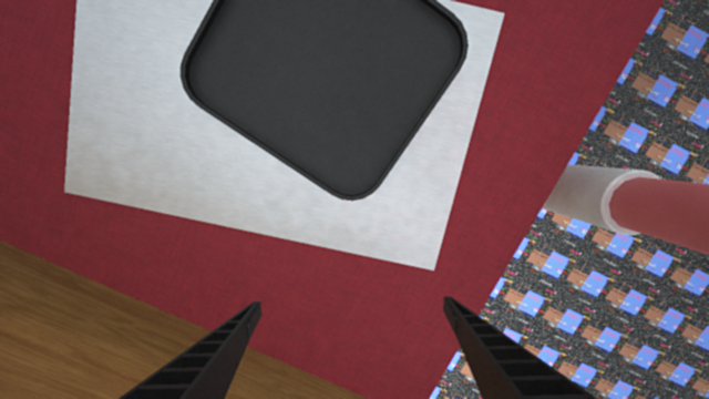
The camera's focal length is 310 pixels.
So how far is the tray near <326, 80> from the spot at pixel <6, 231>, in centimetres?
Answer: 51.6
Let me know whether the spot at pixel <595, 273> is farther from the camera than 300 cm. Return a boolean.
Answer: false
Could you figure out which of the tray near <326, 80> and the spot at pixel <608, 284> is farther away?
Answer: spot at pixel <608, 284>
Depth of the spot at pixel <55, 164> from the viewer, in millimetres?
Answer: 437
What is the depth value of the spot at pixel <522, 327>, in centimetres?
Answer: 148.0
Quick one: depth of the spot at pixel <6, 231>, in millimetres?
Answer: 454
